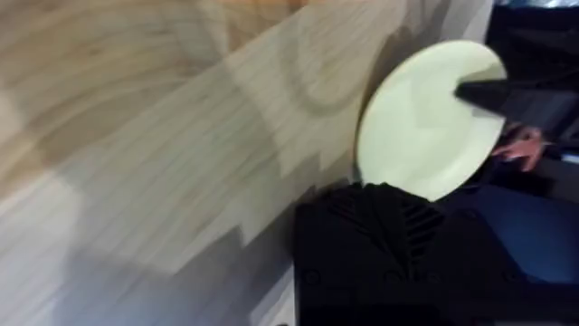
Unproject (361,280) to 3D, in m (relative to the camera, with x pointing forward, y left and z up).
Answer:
(0.125, -0.028, -0.043)

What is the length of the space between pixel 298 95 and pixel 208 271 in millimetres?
75

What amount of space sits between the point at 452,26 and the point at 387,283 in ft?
1.017

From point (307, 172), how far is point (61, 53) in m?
0.111

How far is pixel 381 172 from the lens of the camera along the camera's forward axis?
0.716 ft

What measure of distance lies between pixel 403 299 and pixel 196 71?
9.5cm

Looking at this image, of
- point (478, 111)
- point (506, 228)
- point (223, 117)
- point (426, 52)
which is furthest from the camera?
point (506, 228)

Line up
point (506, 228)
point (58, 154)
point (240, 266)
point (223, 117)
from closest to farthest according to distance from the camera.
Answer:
point (58, 154), point (223, 117), point (240, 266), point (506, 228)

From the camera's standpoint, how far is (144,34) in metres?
0.073

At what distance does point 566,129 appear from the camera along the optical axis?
0.209m

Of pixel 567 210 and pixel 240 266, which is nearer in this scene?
pixel 240 266

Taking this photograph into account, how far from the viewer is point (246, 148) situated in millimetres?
115

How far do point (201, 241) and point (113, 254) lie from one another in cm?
3.0

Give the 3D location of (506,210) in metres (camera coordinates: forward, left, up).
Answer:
(2.016, -1.342, -0.270)

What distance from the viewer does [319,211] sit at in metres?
0.166

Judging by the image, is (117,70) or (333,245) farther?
(333,245)

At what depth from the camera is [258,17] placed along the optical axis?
101 millimetres

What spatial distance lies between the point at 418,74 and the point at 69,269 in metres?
0.202

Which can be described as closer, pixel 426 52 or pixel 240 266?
pixel 240 266

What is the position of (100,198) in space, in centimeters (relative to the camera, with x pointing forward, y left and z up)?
(7.6, 4.3, -0.8)

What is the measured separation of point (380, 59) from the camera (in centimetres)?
19.3

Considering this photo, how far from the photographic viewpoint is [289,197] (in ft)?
0.491

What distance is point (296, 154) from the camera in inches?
5.65
